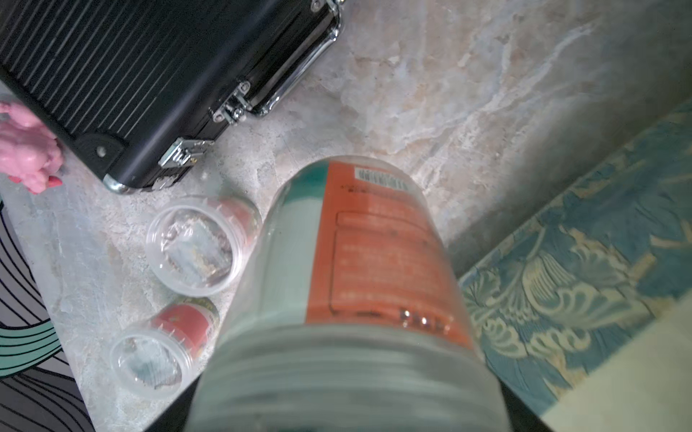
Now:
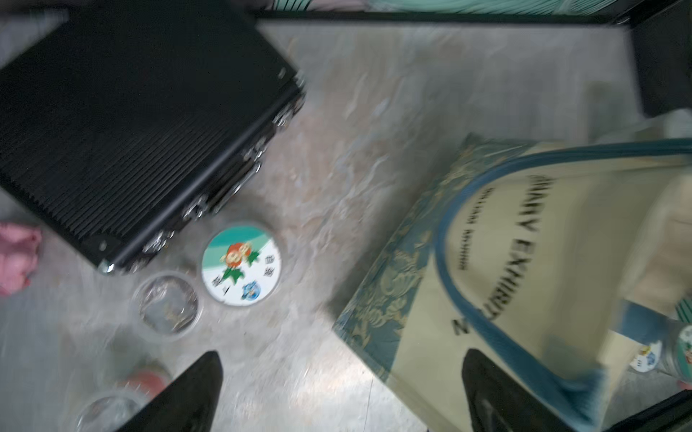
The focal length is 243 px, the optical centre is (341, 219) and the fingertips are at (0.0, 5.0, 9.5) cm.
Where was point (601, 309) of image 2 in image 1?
out of view
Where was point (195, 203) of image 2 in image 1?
[230, 93]
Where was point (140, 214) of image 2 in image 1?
[144, 103]
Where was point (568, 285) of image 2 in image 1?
out of view
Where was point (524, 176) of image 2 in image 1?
out of view
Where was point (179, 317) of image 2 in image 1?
[211, 266]
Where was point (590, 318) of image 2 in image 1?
out of view
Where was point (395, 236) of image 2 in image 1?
[566, 197]
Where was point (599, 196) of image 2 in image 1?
out of view
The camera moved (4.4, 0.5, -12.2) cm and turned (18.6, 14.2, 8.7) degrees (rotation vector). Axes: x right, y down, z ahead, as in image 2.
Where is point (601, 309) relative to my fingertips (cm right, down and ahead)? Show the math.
Match in image 1: out of view, so can't triangulate
Depth ~ 13.8 cm
Right of the camera ~ 14.9 cm
Down from the camera ~ 4.8 cm
Offset = (right, down, depth) - fingertips = (14.9, 4.8, 13.8) - (0.0, 5.0, 9.5) = (14.9, -0.2, 4.3) cm
If I closed now, would that point be between the fingertips? no
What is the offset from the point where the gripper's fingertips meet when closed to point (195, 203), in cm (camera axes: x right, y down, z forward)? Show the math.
Match in image 1: (230, 93)
Lens distortion: small
Corrected for the turn = (230, 93) rotated by (-18.6, -14.2, -8.7) degrees = (149, 193)
Disparity in x = 149 - 195 = -46 px
Pixels from centre = 149 - 341 = -192 px
Depth = (focal length * move right - pixels from centre * move ahead) / disparity = (243 * 4.4 - (-192) * (-12.2)) / (-46) = (1069.2 - 2342.4) / (-46) = -1273.2 / (-46) = 27.7 cm
Right of the camera = (x - centre x) * depth / focal length = (195 - 341) * 27.7 / 243 = -16.6 cm
Down from the camera = (y - centre y) * depth / focal length = (203 - 219) * 27.7 / 243 = -1.8 cm
Offset = (right, down, depth) - fingertips = (-16.6, -1.8, 27.7) - (0.0, 5.0, 9.5) = (-16.6, -6.8, 18.2) cm
If I closed now, would that point be between the fingertips? no
